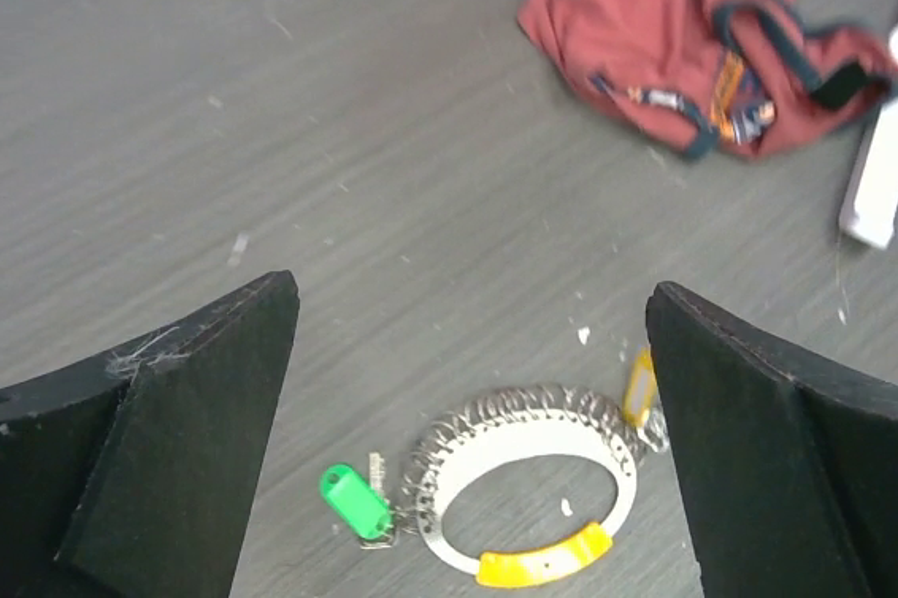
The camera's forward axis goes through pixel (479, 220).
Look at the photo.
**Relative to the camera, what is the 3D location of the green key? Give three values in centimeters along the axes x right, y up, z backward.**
(-7.7, -15.7, -35.7)

